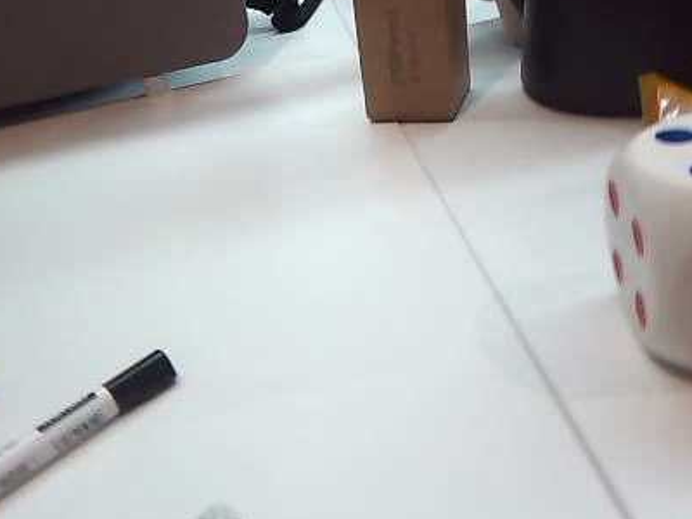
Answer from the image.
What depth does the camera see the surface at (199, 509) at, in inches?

11.9 inches.

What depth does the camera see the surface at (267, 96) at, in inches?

27.9 inches.

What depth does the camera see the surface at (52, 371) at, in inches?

15.6 inches.

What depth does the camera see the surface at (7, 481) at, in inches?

12.8 inches.

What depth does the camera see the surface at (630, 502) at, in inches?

10.9 inches.

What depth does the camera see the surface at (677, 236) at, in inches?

11.4 inches.

